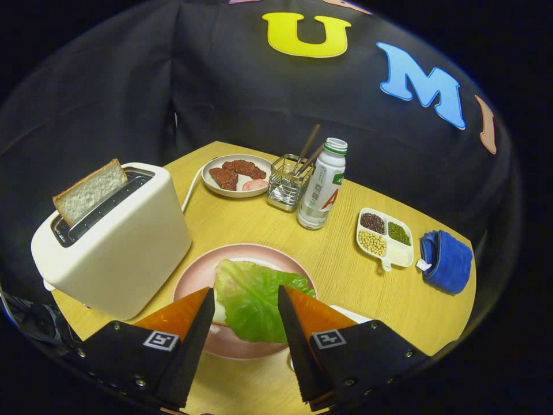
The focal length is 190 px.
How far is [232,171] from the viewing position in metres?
0.486

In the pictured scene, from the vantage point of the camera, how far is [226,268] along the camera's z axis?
0.784 feet

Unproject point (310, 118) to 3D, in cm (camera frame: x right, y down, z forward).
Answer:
(12.6, -34.0, 54.9)

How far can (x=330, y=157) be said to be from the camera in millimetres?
291

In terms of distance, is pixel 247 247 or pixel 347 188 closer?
pixel 247 247

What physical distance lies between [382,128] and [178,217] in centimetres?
62.8

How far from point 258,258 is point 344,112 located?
0.551 m

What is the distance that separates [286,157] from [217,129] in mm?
437

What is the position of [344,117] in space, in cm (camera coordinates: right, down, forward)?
(23.4, -32.9, 50.6)

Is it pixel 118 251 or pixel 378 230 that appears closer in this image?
pixel 118 251

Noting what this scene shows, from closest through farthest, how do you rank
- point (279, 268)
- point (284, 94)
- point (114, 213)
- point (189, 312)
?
point (189, 312) → point (114, 213) → point (279, 268) → point (284, 94)

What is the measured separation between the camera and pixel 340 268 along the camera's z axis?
31.2 cm

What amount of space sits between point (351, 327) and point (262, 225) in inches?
12.37

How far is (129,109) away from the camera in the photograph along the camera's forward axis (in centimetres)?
46.3

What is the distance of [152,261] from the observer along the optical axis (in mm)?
196

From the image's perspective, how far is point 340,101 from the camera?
1.544 ft

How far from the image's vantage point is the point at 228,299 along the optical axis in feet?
0.668

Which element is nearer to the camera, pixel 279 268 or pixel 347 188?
pixel 279 268

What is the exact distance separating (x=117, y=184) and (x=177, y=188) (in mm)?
249

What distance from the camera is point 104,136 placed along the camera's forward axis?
0.428 metres

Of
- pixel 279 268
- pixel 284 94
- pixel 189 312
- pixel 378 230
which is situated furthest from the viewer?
pixel 284 94

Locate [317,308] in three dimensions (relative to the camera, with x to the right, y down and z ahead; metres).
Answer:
(0.031, 0.077, 0.106)

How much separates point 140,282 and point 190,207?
0.238m
